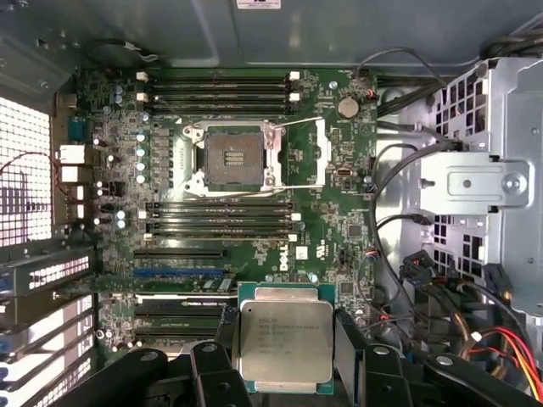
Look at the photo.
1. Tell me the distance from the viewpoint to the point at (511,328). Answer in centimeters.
It's 25.3 centimeters away.
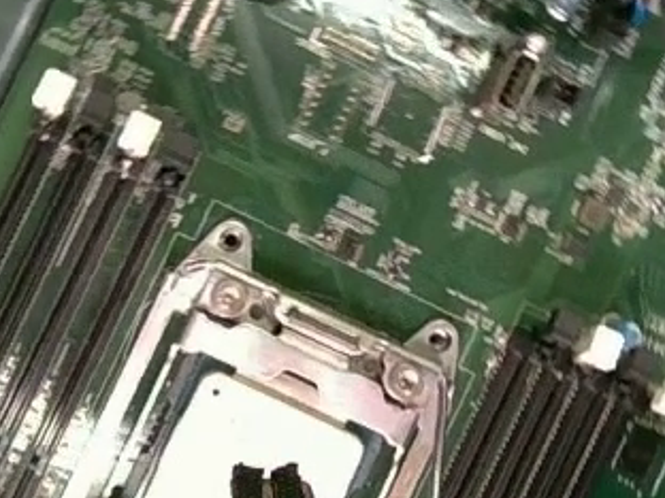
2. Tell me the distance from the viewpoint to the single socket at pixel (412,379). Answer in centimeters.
It's 20.5 centimeters away.
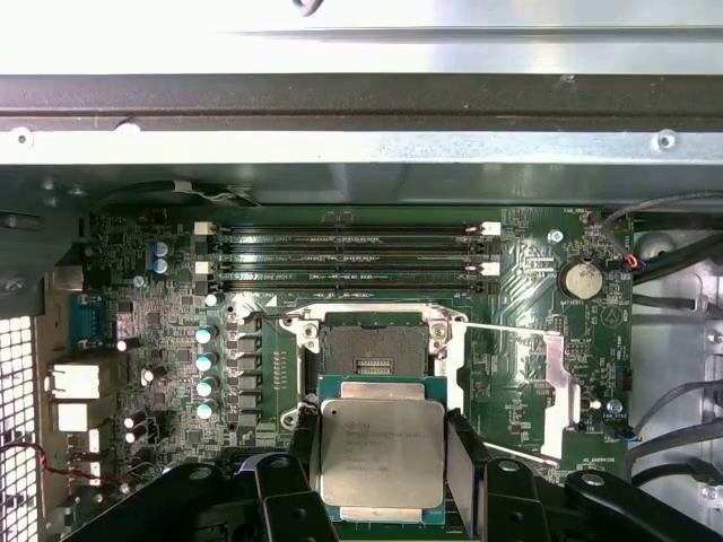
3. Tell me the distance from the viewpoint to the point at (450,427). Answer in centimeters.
It's 14.4 centimeters away.
